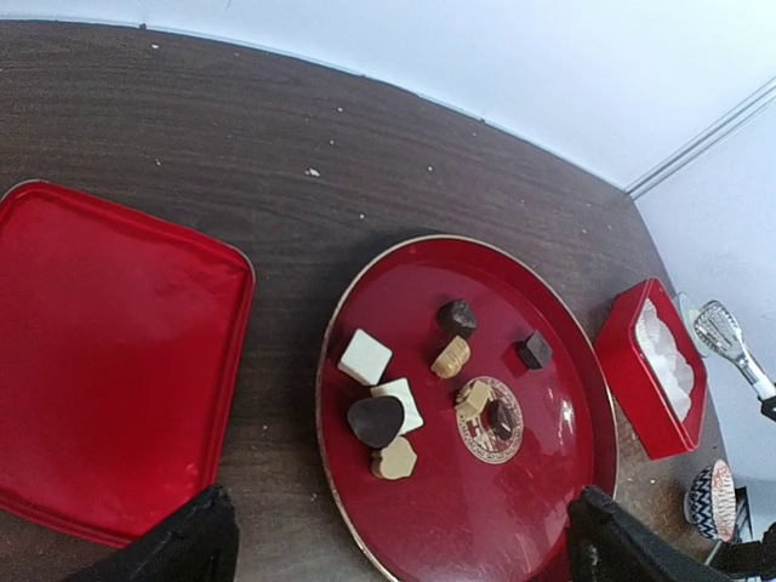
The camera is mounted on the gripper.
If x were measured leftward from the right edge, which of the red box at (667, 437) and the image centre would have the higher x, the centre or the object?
the centre
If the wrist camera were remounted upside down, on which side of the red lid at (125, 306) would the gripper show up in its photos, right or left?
left
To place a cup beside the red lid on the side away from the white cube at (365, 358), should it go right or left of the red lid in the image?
left
